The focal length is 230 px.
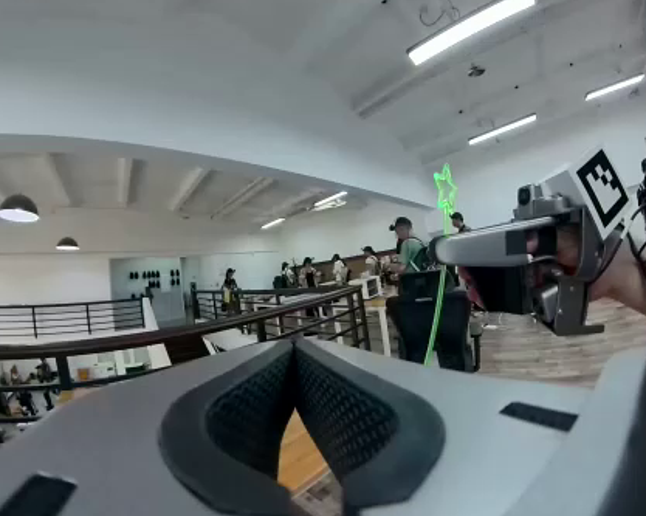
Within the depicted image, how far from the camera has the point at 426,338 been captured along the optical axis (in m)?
1.407

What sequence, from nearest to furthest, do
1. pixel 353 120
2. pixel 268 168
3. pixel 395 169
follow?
pixel 268 168, pixel 353 120, pixel 395 169

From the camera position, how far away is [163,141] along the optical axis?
1172mm

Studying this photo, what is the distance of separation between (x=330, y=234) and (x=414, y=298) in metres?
4.893

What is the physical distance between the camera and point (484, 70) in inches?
66.80

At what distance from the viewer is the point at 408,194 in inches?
150.06

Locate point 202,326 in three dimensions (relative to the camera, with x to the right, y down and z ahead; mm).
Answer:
(-732, 439, 1321)

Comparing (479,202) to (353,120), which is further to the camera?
(479,202)

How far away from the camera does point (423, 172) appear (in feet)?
15.462

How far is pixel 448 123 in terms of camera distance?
145.53 inches

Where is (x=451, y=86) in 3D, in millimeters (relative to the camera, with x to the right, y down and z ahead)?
(2003, -2479, 2742)

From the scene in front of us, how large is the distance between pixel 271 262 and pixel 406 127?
185.86 inches

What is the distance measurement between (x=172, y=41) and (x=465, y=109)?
439.5 centimetres

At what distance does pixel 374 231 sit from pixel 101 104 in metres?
5.592

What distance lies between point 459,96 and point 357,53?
77.96 inches

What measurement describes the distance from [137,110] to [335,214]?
5367 mm

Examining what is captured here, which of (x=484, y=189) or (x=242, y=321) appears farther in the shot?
(x=484, y=189)

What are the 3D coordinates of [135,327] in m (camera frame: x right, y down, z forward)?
(-4.939, 2.044, 5.107)

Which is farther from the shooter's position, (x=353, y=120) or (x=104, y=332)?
(x=104, y=332)

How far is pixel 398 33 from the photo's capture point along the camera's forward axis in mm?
1885

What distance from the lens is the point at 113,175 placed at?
11.780ft

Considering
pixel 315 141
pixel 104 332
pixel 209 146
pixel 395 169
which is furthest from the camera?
pixel 104 332

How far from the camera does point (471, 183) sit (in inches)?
180.09
